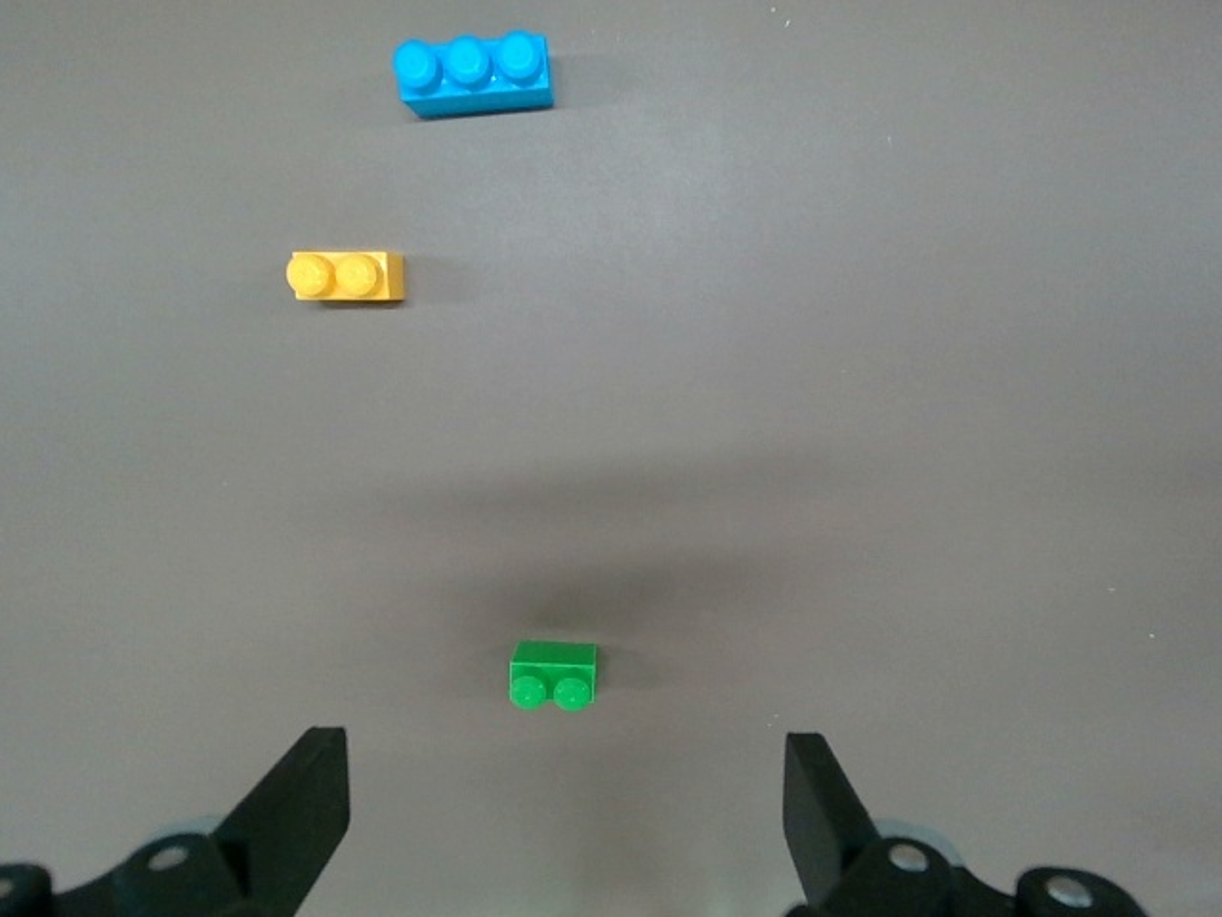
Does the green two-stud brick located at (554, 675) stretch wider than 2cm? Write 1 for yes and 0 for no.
1

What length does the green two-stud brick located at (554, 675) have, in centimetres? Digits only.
6.4

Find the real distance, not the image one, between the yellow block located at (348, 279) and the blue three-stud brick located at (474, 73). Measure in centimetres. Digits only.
14.9

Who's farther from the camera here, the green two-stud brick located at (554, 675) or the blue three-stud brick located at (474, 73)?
green two-stud brick

